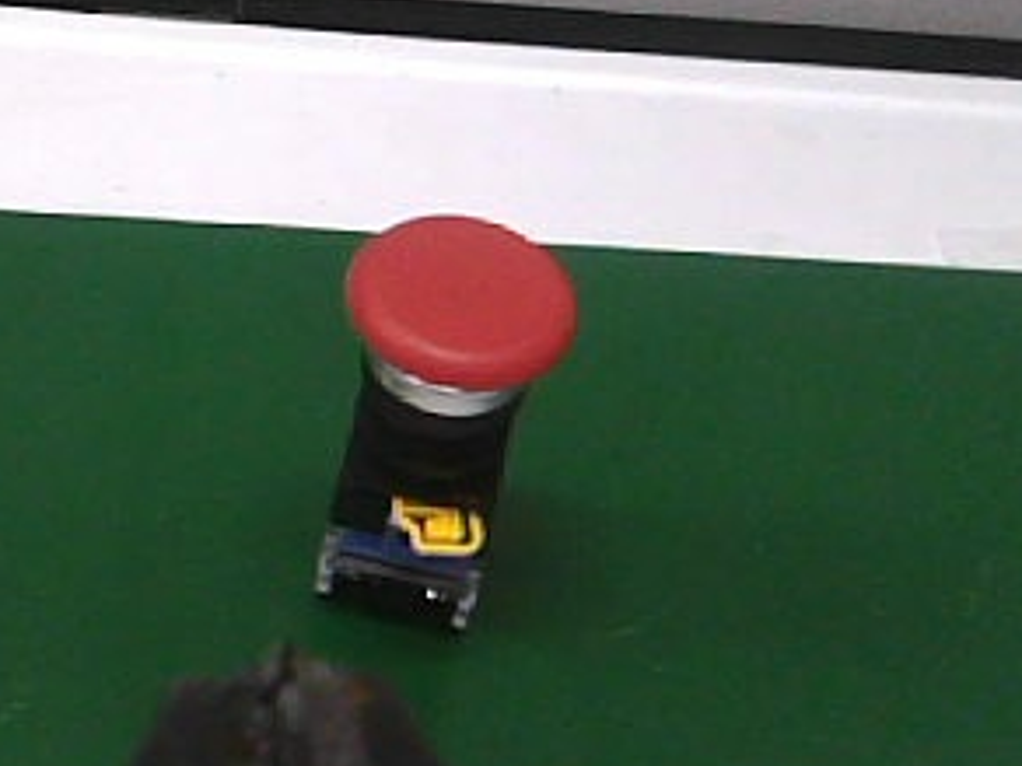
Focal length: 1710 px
gripper aperture needed for the red button? Reply in plain English.
38 mm, roughly.
Give the depth of the red button relative to the camera. Reply in plain English.
284 mm, roughly.
